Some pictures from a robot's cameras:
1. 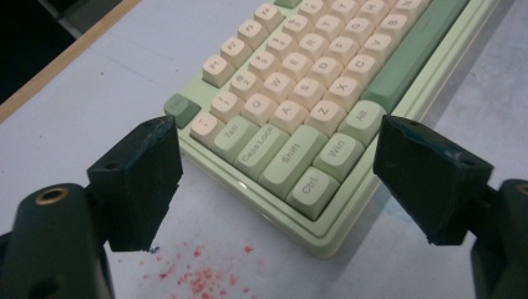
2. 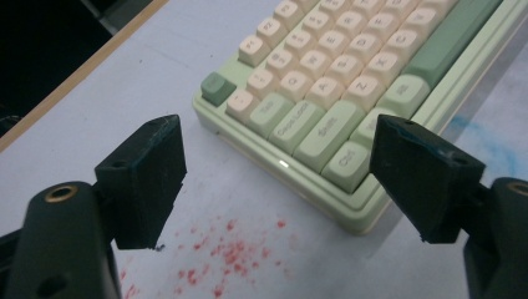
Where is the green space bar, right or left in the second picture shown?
Right
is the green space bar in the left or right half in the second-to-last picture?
Right
